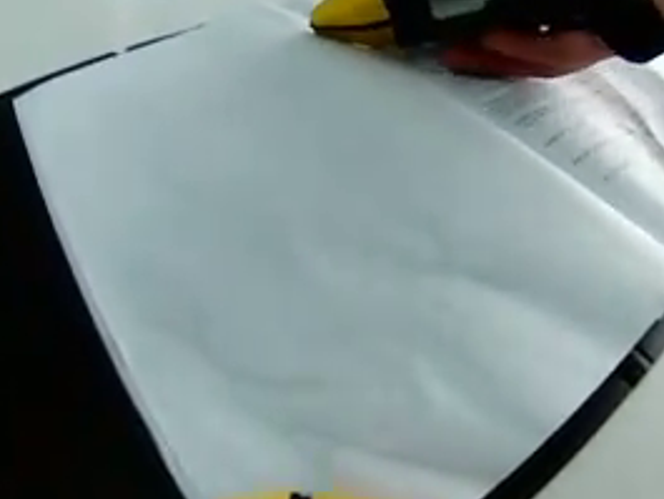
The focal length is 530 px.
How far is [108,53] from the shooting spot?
299 mm

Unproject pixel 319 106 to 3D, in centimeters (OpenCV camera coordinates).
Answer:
(-0.5, -6.7, 24.3)

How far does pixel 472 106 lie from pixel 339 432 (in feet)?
0.573

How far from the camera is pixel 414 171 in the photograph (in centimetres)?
21.0

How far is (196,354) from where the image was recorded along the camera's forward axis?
0.150 metres

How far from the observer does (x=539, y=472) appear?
0.425ft

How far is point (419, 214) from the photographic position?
0.633ft

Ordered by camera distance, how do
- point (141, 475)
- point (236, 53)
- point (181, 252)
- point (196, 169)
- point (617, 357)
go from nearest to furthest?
point (141, 475)
point (617, 357)
point (181, 252)
point (196, 169)
point (236, 53)

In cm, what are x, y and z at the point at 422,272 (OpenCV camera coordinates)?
(3.0, 0.7, 17.4)

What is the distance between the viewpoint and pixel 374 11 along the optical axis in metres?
0.260

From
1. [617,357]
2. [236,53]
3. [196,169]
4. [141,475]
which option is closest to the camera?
[141,475]

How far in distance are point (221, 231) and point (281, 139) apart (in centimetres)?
6.0

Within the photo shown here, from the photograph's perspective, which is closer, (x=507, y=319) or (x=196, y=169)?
(x=507, y=319)

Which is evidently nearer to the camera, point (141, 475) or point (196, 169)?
point (141, 475)

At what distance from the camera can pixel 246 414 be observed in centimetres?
13.7

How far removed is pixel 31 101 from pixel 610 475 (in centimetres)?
31.9

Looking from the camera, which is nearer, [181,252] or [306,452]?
[306,452]

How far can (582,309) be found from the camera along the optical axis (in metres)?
0.163

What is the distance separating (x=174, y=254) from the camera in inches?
7.00

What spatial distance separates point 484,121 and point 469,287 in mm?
102

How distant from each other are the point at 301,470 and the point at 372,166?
127 millimetres

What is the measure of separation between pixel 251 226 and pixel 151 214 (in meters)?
0.040

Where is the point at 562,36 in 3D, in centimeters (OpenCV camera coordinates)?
(11.5, -10.4, 22.7)
